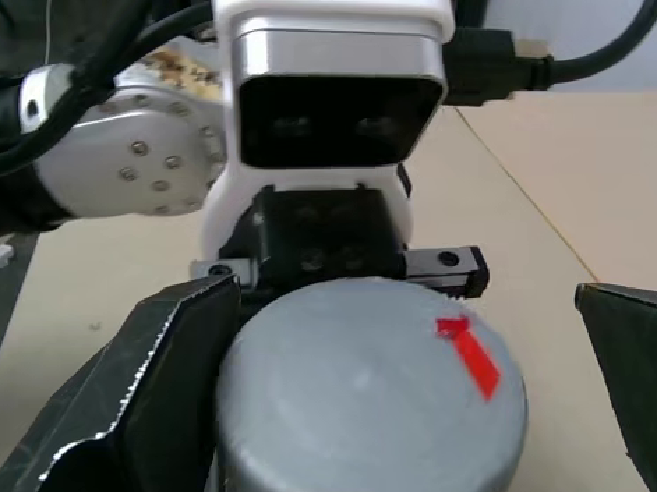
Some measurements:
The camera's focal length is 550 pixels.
(1) By what amount is pixel (271, 243) deeper than the lid at pixel (368, 417)?
Solution: 5.6 centimetres
(2) Depth of pixel (265, 315) from the viewer?
Solution: 9.7 centimetres
(3) Check whether pixel (339, 298) lies at a greater depth than pixel (455, 462). (Y/N)
Solution: Y
(4) Distance of pixel (307, 78) from the lens?
Solution: 10.2 centimetres
(5) Tell me the distance between pixel (455, 462) and the lid at pixel (368, 417).
Solution: 1.3 centimetres
